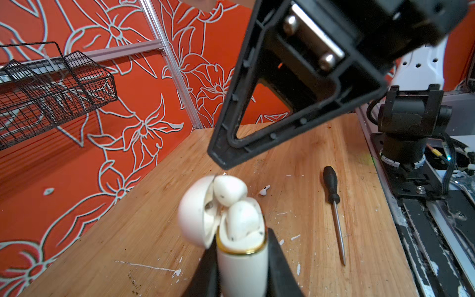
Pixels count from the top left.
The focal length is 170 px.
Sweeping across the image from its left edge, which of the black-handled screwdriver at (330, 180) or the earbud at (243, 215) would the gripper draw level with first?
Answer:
the earbud
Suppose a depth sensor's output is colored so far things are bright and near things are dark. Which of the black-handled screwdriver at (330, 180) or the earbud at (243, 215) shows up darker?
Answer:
the earbud
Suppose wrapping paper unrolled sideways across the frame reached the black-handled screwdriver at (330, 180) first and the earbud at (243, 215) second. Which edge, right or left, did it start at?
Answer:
right
